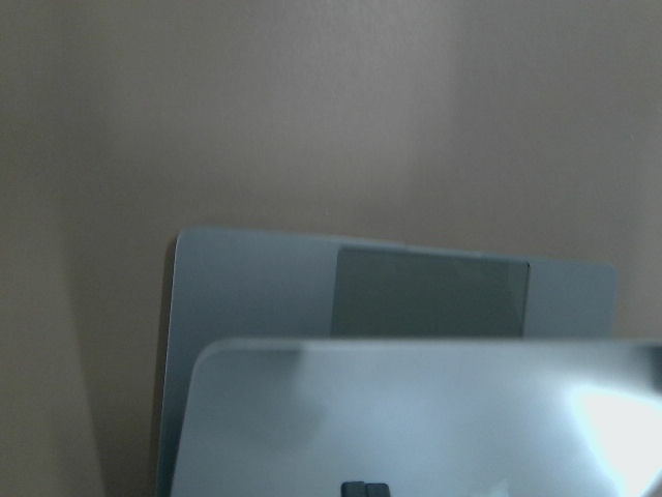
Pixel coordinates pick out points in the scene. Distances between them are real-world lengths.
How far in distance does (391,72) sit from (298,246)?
110 millimetres

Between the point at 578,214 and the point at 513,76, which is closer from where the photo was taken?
the point at 513,76

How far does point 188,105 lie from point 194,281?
84 mm

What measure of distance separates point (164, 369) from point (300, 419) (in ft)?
0.237

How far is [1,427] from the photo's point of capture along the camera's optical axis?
0.688 feet

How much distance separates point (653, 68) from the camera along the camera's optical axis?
0.344 metres

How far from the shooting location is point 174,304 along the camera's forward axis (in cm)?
22.8

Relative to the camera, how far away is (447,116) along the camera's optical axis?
282 millimetres

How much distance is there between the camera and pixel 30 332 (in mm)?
211

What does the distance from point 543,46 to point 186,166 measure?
23.5 centimetres

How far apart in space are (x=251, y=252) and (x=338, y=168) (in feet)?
0.216

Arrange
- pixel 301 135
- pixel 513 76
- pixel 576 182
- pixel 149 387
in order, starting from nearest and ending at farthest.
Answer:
pixel 149 387 → pixel 301 135 → pixel 513 76 → pixel 576 182

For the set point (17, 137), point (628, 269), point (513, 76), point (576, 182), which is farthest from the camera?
point (628, 269)

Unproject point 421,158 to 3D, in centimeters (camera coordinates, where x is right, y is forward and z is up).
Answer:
(5.2, 27.8, 5.3)

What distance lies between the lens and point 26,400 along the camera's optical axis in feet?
0.697

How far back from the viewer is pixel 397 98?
0.269 meters

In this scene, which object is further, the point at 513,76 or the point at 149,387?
the point at 513,76

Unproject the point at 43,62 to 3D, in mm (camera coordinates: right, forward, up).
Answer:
(-123, 206, 81)

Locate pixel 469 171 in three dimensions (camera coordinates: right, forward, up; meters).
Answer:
(0.083, 0.291, 0.048)

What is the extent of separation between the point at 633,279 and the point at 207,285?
1.005 ft

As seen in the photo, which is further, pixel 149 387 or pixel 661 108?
pixel 661 108

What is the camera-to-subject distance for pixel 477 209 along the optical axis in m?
0.295

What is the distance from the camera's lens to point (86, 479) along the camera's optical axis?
224 mm
